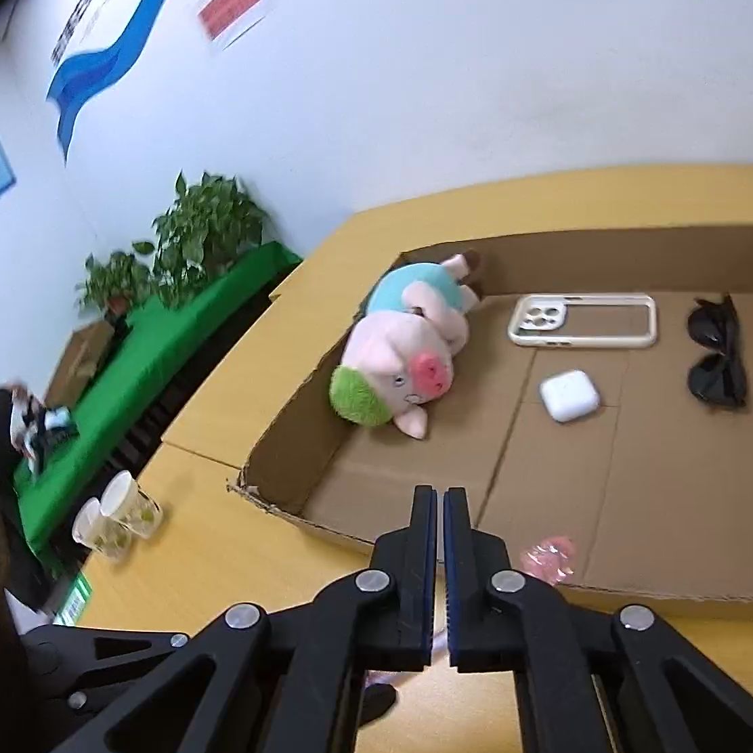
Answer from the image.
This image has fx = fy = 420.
A tally swapped the sizes of the two items. Which item, the white earbud case @ (569, 395) or the pig plush, did it record as the large one?
the white earbud case
Which would less easily pass through a narrow gap, the white earbud case @ (569, 395) or the pig plush?
the pig plush
